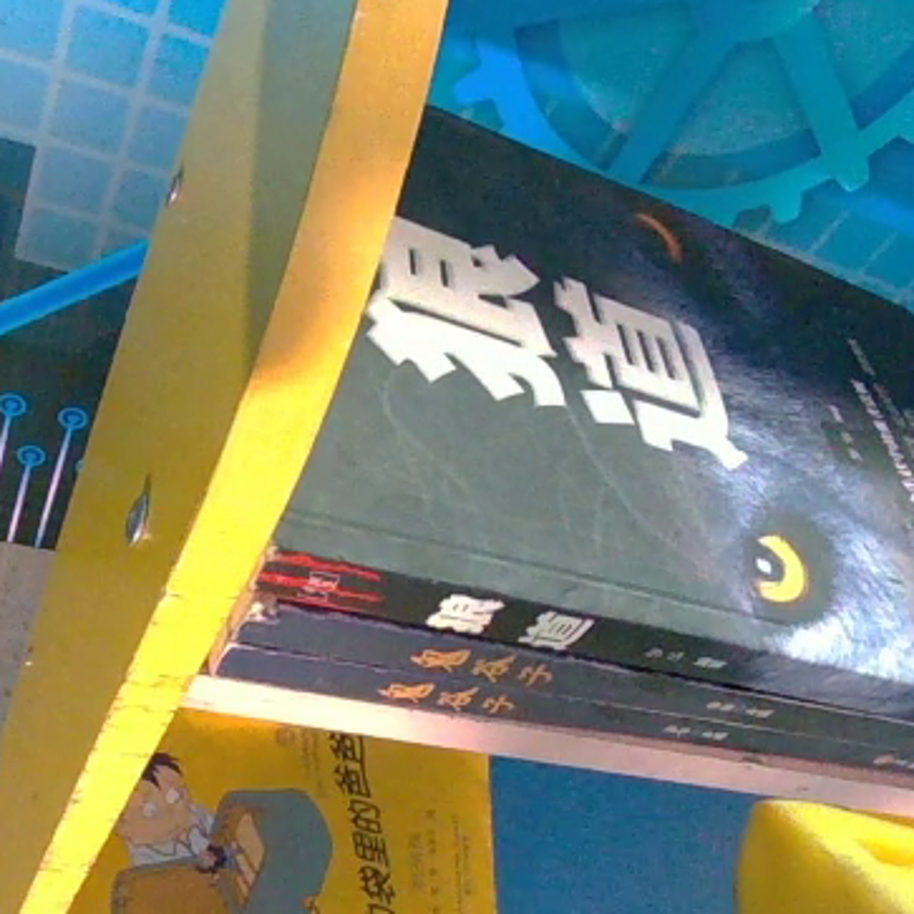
How far ahead of the fingertips is the yellow cartoon-cover paperback at (x=288, y=892), measured along the gripper's pointing direction? Answer in a sentence.
Answer: The gripper's remaining advance to be level with the yellow cartoon-cover paperback at (x=288, y=892) is 0.226 meters.
How far ahead of the fingertips is the cover at (x=628, y=439), measured along the gripper's pointing direction? Answer in a sentence.
Answer: The gripper's remaining advance to be level with the cover at (x=628, y=439) is 0.117 meters.
What's the horizontal offset of the cover at (x=628, y=439) from the tool tip in this view? Answer in a sentence.
Answer: The left-right offset of the cover at (x=628, y=439) with respect to the end effector is 0.058 meters to the right.
How far left/right must the TCP travel to sit in line with the yellow cartoon-cover paperback at (x=288, y=892)? Answer in a sentence.
Answer: The lateral shift required before the jaws line up with the yellow cartoon-cover paperback at (x=288, y=892) is 0.023 meters to the left.
I want to point straight at the yellow cartoon-cover paperback at (x=288, y=892). In my camera view, up or down? Answer in a sentence.
Answer: Seen from the hand camera, aiming at the yellow cartoon-cover paperback at (x=288, y=892) calls for a shift down.
